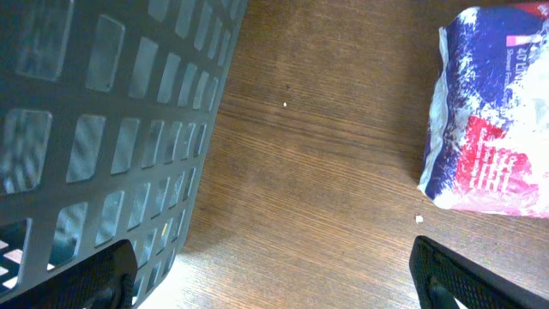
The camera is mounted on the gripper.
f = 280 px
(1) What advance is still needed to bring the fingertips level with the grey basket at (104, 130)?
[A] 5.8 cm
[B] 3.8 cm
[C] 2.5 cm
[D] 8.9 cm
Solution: [B]
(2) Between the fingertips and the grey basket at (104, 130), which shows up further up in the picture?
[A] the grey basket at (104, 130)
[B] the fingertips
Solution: [A]
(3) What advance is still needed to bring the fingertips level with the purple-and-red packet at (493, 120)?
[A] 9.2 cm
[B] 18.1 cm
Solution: [A]
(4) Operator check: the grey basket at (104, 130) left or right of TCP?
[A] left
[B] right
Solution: [A]
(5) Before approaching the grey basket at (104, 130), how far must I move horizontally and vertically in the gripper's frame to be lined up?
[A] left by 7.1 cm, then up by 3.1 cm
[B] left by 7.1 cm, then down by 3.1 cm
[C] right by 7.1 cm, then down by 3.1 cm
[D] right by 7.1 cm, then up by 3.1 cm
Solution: [A]
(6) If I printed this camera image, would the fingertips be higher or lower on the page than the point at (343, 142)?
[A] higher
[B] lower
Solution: [B]
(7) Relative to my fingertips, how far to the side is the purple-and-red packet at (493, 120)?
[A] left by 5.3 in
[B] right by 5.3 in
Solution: [B]
